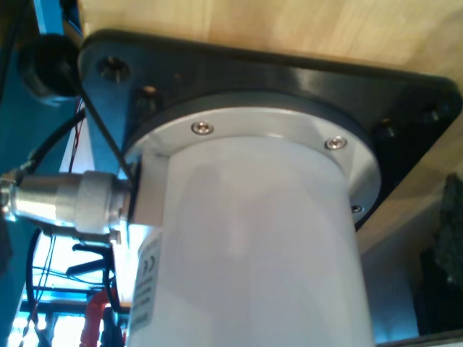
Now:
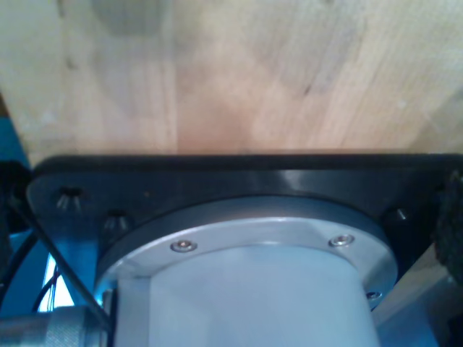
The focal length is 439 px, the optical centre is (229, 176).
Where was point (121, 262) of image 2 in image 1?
[147, 136]
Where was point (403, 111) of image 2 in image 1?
[403, 27]
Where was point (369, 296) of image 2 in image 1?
[353, 210]
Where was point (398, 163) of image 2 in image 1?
[394, 77]
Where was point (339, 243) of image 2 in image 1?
[334, 147]
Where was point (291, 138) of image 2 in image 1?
[306, 40]
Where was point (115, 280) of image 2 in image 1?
[140, 155]
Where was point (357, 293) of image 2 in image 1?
[342, 192]
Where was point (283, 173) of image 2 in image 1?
[294, 70]
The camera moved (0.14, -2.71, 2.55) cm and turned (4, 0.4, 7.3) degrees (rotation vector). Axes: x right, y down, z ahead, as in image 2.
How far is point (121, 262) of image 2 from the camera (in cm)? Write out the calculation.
In image 1: (147, 136)
Lens distortion: small
Corrected for the turn = (147, 136) rotated by (-4, -0.4, -7.3) degrees = (142, 178)
Parallax in y = 178 - 262 = -84 px
Pixels from centre = 178 - 176 = 2 px
Depth = (focal length * move down - pixels from centre * move ahead) / parallax = (439 * (-2.71) - 2 * 2.55) / (-84) = (-1189.69 - 5.1) / (-84) = -1194.79 / (-84) = 14.2 cm
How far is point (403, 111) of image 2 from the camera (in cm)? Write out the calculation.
In image 1: (403, 27)
Lens distortion: small
Corrected for the turn = (403, 27) rotated by (-4, -0.4, -7.3) degrees = (378, 41)
Parallax in y = 41 - 111 = -70 px
Pixels from centre = 41 - 176 = -135 px
Depth = (focal length * move down - pixels from centre * move ahead) / parallax = (439 * (-2.71) - (-135) * 2.55) / (-70) = (-1189.69 - (-344.25)) / (-70) = -845.44 / (-70) = 12.1 cm
